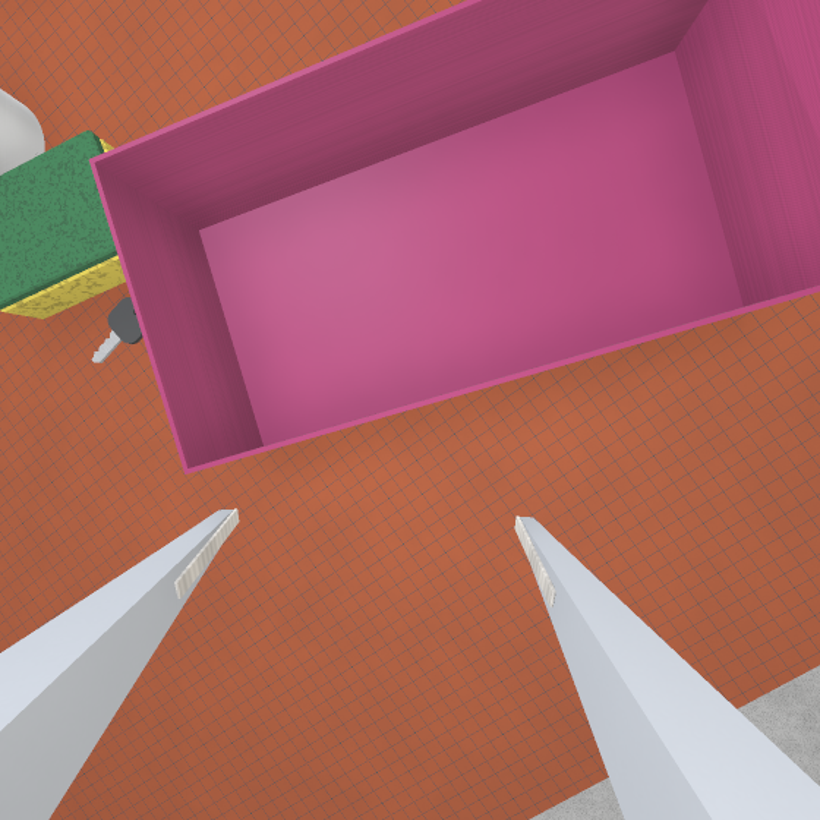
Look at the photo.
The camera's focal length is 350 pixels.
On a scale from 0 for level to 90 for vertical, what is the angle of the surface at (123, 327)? 0 degrees.
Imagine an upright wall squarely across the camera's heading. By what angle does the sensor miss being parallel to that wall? 83 degrees.
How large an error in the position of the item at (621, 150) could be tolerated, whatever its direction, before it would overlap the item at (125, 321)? 5.0 centimetres.
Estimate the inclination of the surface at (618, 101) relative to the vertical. 90 degrees.
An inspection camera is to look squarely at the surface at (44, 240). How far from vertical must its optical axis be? 0 degrees.
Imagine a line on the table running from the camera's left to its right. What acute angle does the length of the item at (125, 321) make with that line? 43 degrees.
